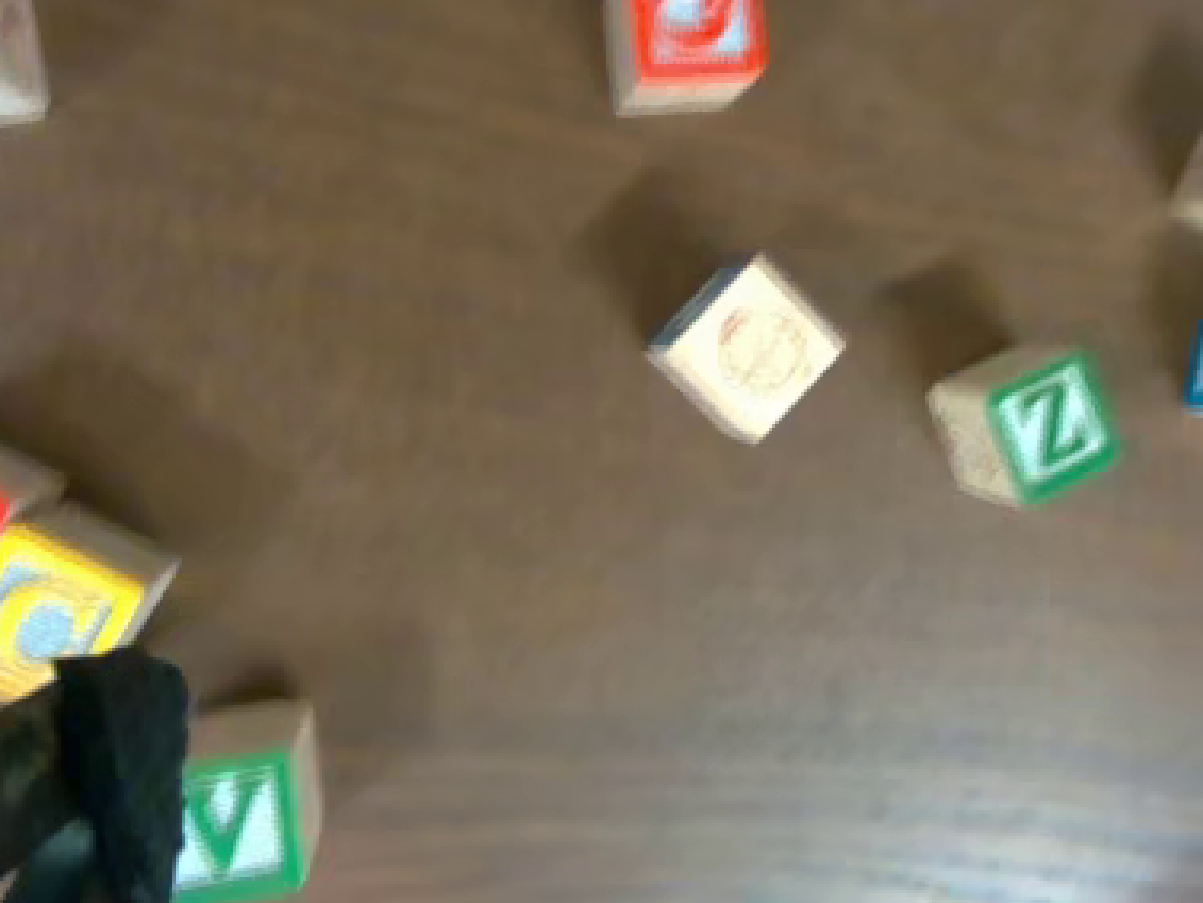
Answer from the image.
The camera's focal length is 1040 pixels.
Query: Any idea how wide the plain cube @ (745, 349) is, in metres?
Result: 0.034 metres
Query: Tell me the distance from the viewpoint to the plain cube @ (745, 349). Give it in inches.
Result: 9.4 inches
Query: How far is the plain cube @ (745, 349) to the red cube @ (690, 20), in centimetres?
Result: 7.6 centimetres
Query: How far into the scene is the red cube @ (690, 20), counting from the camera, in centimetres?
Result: 23.8 centimetres
